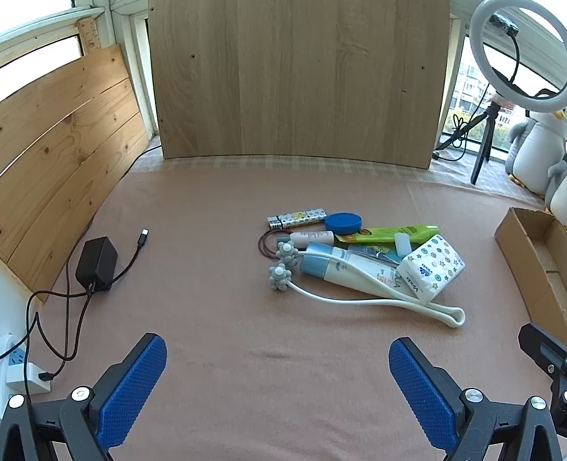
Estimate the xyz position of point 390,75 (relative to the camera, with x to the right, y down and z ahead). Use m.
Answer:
(0.192, -0.284, 0.401)

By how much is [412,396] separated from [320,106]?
47.1cm

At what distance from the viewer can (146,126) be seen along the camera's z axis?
565 mm

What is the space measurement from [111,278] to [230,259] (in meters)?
0.169

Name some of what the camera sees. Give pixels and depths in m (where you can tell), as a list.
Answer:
- black charger [96, 264]: 0.278 m
- blue round tin [343, 222]: 0.351 m
- power strip [8, 366]
- tissue pack [434, 271]: 0.255 m
- white looped massager [364, 300]: 0.269 m
- green tube [396, 233]: 0.317 m

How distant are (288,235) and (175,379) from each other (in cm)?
22.9

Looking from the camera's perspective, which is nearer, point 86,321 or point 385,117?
point 86,321

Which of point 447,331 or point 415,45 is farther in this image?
point 415,45

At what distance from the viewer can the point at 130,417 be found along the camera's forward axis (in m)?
0.064

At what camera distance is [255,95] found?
0.446 metres

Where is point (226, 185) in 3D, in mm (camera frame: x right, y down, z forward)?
(-95, -77, 445)

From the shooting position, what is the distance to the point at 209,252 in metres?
0.343

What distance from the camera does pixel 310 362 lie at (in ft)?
0.794

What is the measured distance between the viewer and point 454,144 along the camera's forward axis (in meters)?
0.568

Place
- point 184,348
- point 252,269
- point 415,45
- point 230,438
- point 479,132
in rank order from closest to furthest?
point 230,438
point 184,348
point 252,269
point 415,45
point 479,132

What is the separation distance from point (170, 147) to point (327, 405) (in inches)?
20.85

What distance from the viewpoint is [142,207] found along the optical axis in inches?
16.26

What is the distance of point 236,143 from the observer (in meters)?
0.503
